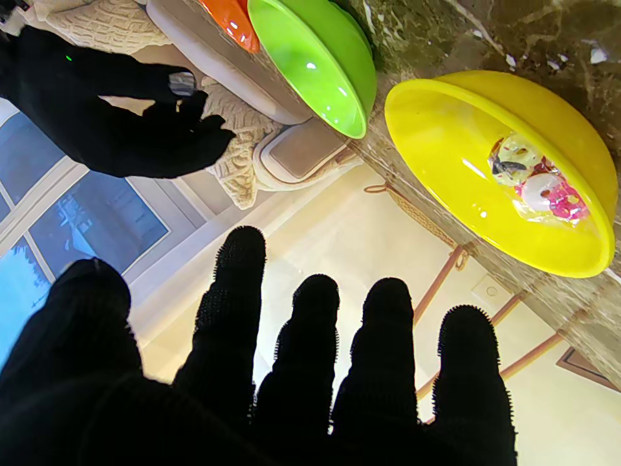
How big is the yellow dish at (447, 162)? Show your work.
Actual span ≈ 12.1 cm
Edge pixels: (399, 83), (614, 231)
Span in the image = sqrt((614 - 399)^2 + (231 - 83)^2) = 261 px
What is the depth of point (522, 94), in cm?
15.6
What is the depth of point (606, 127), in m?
0.17
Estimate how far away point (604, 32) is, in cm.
13.8
